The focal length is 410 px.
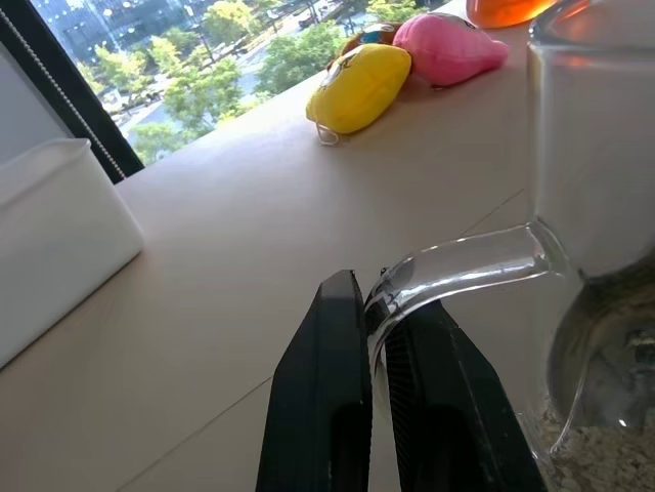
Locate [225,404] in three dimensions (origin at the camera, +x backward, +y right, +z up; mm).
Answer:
(-178, -46, -71)

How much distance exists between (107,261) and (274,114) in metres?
0.251

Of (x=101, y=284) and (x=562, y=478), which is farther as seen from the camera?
(x=101, y=284)

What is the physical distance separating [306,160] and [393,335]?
279 millimetres

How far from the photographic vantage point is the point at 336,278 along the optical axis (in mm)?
83

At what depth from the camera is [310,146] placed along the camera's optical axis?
0.359m

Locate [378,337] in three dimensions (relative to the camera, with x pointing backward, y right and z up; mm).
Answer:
(-78, 9, -18)

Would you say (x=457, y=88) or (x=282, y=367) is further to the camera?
(x=457, y=88)

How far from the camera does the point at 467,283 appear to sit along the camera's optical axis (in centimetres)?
8.1

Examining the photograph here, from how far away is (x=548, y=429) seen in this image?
0.112 meters

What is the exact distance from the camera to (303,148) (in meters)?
0.362

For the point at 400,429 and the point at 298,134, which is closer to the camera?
the point at 400,429

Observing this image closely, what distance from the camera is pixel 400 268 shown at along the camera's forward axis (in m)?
0.083

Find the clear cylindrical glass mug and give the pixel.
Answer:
(593,154)

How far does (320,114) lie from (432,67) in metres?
0.100

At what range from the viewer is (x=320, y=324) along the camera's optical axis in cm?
7.2

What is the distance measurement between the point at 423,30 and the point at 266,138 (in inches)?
6.87

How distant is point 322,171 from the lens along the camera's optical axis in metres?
0.316
